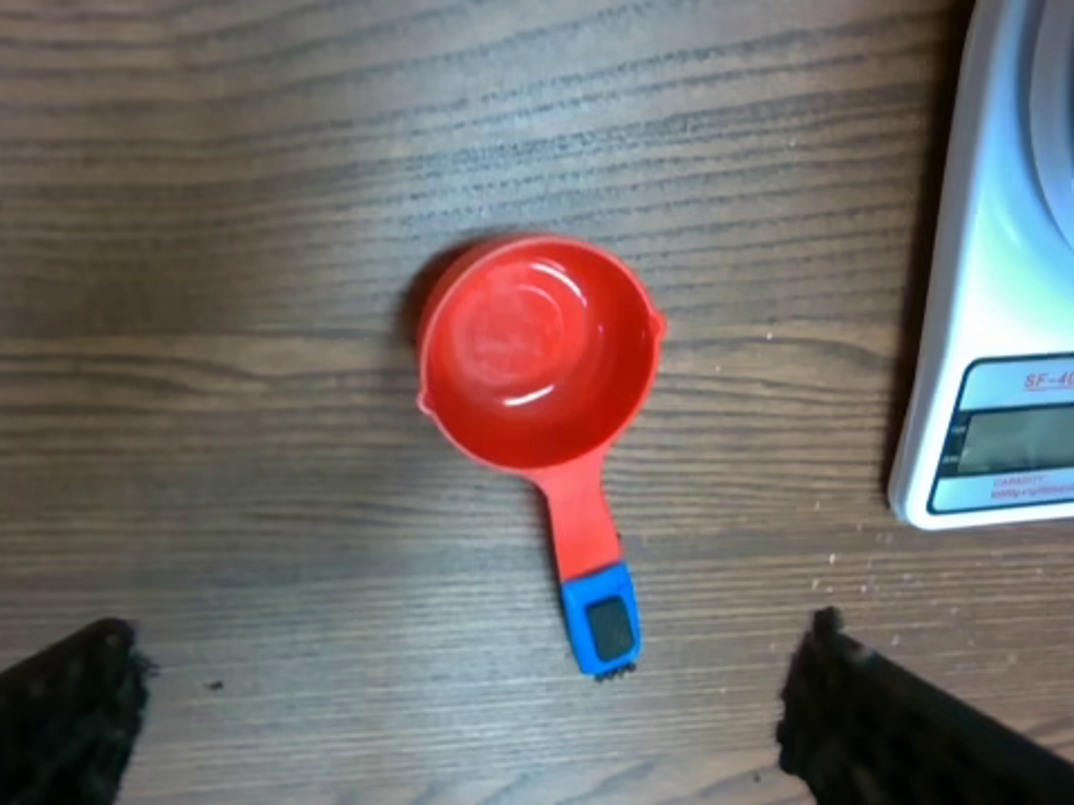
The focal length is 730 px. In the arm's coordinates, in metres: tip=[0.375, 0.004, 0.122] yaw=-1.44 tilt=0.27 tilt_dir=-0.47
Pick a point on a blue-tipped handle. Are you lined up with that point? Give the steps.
Blue-tipped handle: at (603, 618)
Spot straight below the gripper: (408, 416)
Offset right in the picture ≈ 0.059 m
Offset up in the picture ≈ -0.063 m
Picture right, in the arm's axes = (cos(yaw), sin(yaw)) = (cos(-1.44), sin(-1.44)) = (0.130, -0.991)
Picture up, in the arm's axes = (-sin(yaw), cos(yaw)) = (0.991, 0.130)
Move = offset right × picture right + offset up × picture up = 0.059 × (0.130, -0.991) + (-0.063) × (0.991, 0.130) = (-0.055, -0.067) m
Target = tip + move = (0.375, 0.004) + (-0.055, -0.067) = (0.320, -0.063) m
Distance to move = √((-0.055)² + (-0.067)²) = 0.087 m
Lined up (within 0.02 m)? 0.087 ≥ 0.02, so no
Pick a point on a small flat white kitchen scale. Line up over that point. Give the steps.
Small flat white kitchen scale: at (1054, 425)
Spot straight below the gripper: (408, 416)
Offset right in the picture ≈ 0.207 m
Offset up in the picture ≈ -0.004 m
Picture right, in the arm's axes = (cos(yaw), sin(yaw)) = (cos(-1.44), sin(-1.44)) = (0.130, -0.991)
Picture up, in the arm's axes = (-sin(yaw), cos(yaw)) = (0.991, 0.130)
Move = offset right × picture right + offset up × picture up = 0.207 × (0.130, -0.991) + (-0.004) × (0.991, 0.130) = (0.023, -0.206) m
Target = tip + move = (0.375, 0.004) + (0.023, -0.206) = (0.398, -0.202) m
Distance to move = √(0.023² + (-0.206)²) = 0.207 m
Lined up before the move (within 0.02 m)? 0.207 ≥ 0.02, so no
